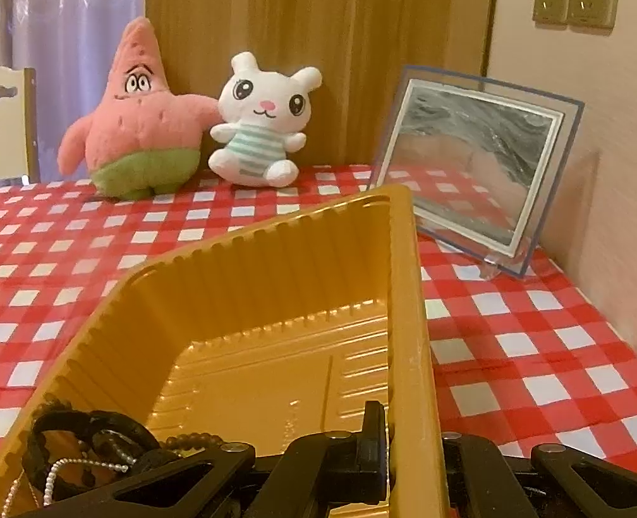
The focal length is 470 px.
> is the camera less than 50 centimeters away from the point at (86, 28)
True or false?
false
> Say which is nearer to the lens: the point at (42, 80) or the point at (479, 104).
point at (479, 104)
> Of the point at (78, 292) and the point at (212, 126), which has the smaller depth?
point at (78, 292)
